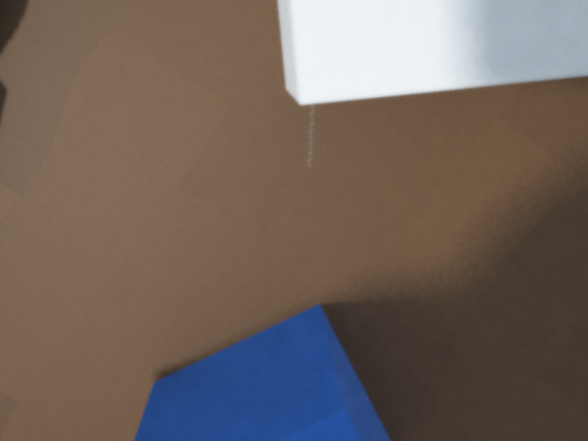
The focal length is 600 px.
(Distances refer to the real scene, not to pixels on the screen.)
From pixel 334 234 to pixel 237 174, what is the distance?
0.022 metres

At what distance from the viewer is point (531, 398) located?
12.7cm

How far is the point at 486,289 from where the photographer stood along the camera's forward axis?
0.395ft

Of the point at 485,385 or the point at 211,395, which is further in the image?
the point at 485,385

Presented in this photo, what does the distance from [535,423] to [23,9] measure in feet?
0.427

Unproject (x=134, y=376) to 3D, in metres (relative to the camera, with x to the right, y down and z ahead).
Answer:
(-0.033, 0.032, 0.121)

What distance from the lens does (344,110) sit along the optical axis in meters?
0.110

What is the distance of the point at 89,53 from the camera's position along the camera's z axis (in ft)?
0.345

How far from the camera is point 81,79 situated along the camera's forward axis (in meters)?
0.106

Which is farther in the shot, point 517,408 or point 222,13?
point 517,408

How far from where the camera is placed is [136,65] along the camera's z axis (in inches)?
4.17

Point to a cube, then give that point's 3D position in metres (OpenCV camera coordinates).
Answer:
[265, 417], at (-0.004, 0.030, 0.090)

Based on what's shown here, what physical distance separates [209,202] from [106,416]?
0.051 m

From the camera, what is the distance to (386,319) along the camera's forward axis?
0.397ft

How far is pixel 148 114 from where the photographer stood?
0.108 m

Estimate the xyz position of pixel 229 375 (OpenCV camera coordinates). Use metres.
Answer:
(-0.012, 0.028, 0.109)
